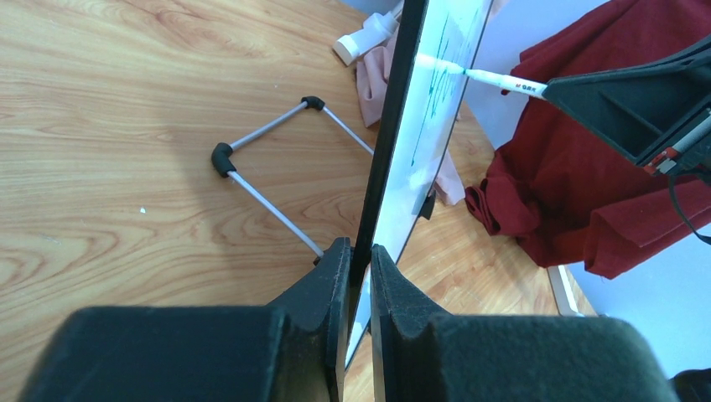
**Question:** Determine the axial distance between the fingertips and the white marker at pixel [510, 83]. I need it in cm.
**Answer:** roughly 16.8 cm

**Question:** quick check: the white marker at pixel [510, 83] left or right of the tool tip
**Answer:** right

